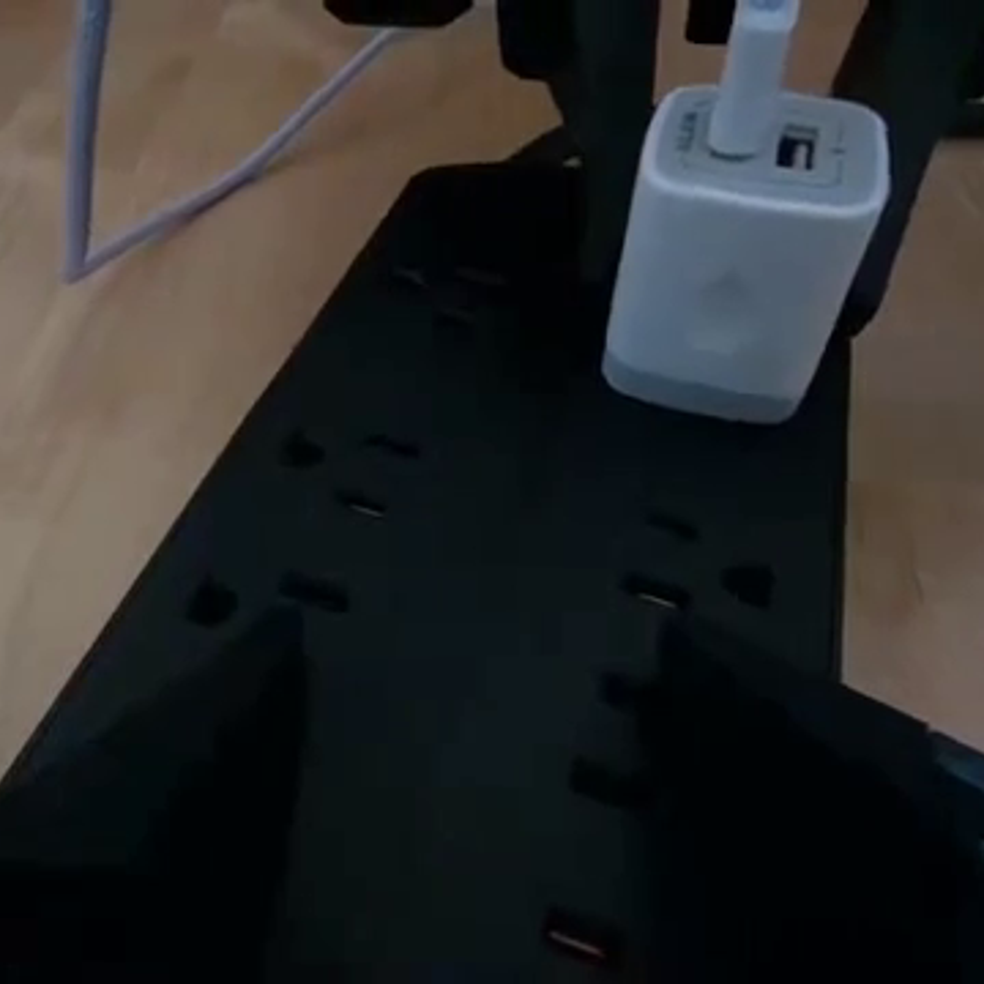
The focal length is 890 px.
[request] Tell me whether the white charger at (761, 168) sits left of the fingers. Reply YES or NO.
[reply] NO
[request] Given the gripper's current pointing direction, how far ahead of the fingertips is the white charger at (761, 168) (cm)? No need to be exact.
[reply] That'd be 2cm.
